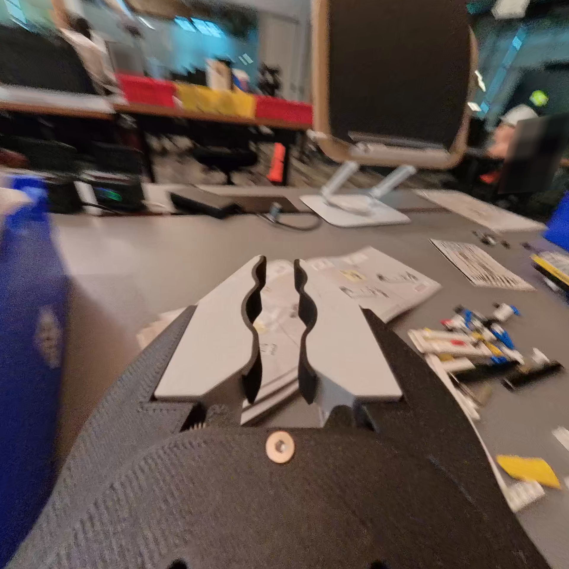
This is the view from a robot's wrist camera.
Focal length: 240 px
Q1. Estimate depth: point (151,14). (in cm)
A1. Point (151,14) sits about 494.2 cm away.

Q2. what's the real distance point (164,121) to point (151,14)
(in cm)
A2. roughly 619.8 cm

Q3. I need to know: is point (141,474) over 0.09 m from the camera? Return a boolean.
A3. False

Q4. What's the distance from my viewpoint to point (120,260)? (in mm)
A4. It's roughly 306 mm from the lens.

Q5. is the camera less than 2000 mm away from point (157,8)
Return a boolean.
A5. False

